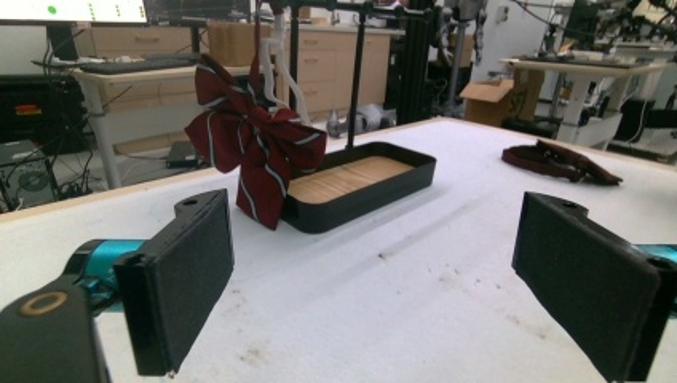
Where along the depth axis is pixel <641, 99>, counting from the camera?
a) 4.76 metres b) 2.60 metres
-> b) 2.60 metres
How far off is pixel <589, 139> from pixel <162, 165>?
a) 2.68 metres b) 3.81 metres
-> a) 2.68 metres
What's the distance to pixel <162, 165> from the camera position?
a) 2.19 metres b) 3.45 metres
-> a) 2.19 metres
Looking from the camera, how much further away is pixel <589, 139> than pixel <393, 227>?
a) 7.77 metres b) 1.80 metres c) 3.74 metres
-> b) 1.80 metres
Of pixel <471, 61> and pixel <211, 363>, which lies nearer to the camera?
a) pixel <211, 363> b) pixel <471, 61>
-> a) pixel <211, 363>
